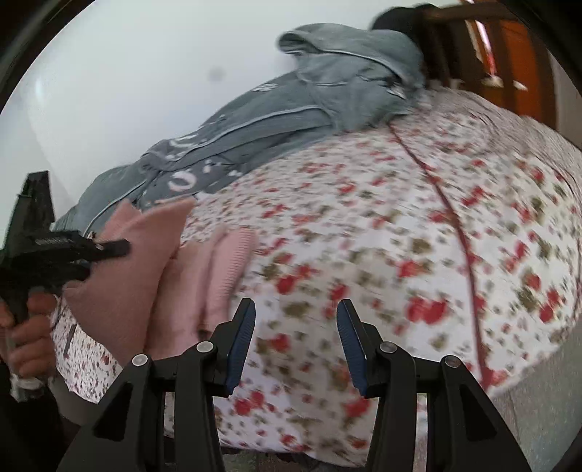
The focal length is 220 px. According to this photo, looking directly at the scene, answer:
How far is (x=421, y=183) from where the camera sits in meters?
0.24

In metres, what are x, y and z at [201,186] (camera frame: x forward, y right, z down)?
(0.607, -0.277, -0.182)

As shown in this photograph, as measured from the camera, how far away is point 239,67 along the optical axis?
64.6 cm

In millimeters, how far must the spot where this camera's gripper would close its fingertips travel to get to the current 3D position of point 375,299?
87

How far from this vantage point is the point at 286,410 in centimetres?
17.4

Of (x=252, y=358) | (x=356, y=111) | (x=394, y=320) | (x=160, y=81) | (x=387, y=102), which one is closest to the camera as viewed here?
(x=394, y=320)

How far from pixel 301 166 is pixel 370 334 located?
0.45 meters

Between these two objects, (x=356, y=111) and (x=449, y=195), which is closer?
(x=449, y=195)

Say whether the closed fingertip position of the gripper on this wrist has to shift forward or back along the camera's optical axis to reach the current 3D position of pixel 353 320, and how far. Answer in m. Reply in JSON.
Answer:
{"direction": "back", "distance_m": 0.038}

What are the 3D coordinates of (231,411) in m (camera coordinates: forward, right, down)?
(0.191, -0.070, 0.180)

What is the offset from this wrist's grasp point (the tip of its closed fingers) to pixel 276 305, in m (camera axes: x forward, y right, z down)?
(0.090, -0.020, 0.021)

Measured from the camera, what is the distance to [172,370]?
0.205ft

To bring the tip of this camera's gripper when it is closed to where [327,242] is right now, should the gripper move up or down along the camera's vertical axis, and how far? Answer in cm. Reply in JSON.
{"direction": "up", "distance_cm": 4.2}

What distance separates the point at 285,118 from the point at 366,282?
1.587 ft

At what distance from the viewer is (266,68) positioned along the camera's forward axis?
663 millimetres

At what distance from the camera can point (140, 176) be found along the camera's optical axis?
0.64 meters

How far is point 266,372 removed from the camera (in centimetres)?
19.2

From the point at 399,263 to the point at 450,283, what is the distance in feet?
0.17

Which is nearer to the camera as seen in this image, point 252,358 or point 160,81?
point 252,358

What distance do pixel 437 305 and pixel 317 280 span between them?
4.54 inches

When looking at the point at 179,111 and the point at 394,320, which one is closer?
the point at 394,320

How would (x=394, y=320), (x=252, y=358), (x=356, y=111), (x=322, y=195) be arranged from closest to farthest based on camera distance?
(x=394, y=320) < (x=252, y=358) < (x=322, y=195) < (x=356, y=111)

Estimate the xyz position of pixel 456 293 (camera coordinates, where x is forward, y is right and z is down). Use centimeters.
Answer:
(15.5, 13.9, 4.0)

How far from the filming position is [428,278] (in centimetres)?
17.1

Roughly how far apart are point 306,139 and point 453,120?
1.243 feet

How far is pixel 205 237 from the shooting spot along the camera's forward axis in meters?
0.43

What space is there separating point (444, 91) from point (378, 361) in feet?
2.37
